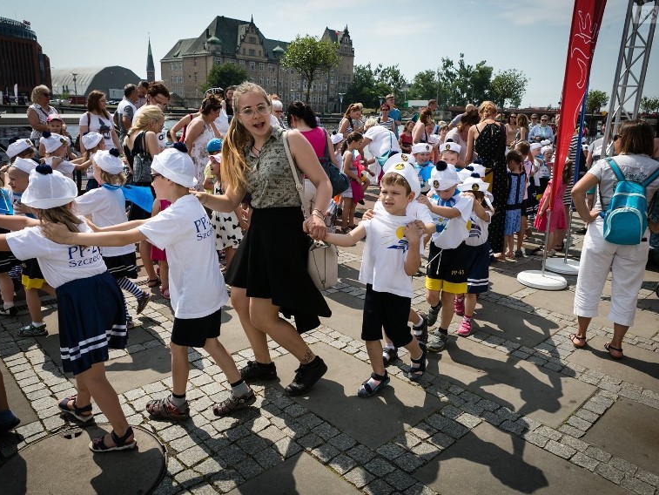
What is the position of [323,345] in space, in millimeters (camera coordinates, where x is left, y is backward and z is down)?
(58, -4583, 945)

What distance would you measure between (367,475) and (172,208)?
2010 mm

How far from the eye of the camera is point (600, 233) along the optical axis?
14.2 feet

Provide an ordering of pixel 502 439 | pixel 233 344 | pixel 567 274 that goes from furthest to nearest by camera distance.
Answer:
pixel 567 274, pixel 233 344, pixel 502 439

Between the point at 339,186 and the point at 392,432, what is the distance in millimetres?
1897

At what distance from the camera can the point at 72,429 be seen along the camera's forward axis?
3.26 m

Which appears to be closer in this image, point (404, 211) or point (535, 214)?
point (404, 211)

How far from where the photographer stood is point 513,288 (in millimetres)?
6245

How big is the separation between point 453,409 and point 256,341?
159 centimetres

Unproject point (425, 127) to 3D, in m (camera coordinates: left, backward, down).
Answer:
(-1.93, -9.57, -2.42)

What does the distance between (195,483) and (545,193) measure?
676 centimetres

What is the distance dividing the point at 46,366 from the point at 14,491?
1.52 metres

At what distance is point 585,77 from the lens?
6.07 meters

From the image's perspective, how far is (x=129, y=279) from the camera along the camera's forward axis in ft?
17.6

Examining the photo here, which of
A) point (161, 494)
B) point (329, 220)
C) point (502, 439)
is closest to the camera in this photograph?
point (161, 494)

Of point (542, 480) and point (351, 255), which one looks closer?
point (542, 480)

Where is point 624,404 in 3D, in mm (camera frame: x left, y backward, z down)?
(-2296, -3676, 1222)

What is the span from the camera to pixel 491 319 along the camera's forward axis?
527 cm

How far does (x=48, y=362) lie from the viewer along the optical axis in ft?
13.6

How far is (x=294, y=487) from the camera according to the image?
2766 millimetres

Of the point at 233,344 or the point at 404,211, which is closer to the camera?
the point at 404,211

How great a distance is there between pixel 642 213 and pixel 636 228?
13 centimetres

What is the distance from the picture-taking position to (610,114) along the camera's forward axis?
7646 mm
